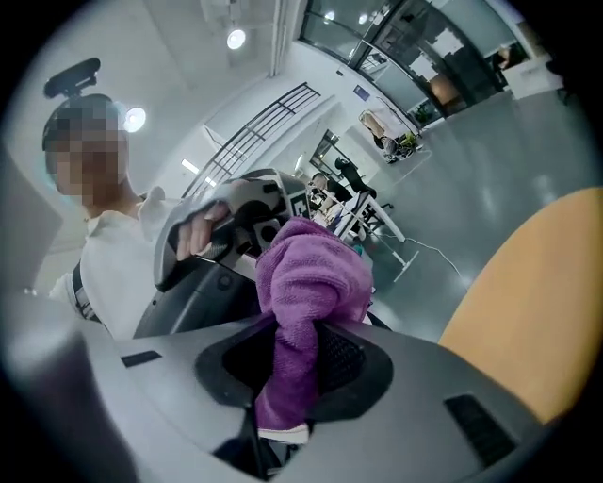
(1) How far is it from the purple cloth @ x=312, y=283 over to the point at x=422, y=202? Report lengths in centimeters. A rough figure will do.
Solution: Around 225 cm.
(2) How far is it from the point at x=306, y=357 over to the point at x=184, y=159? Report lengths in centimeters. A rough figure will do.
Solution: Around 515 cm.
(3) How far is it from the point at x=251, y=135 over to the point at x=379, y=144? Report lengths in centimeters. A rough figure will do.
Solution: Around 370 cm.
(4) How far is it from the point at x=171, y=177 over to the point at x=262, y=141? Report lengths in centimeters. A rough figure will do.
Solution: Around 286 cm.
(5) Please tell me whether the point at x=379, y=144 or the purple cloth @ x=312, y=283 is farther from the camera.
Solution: The point at x=379, y=144 is the farther one.
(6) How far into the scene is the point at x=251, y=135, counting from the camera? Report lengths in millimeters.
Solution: Roughly 3326 mm from the viewpoint.
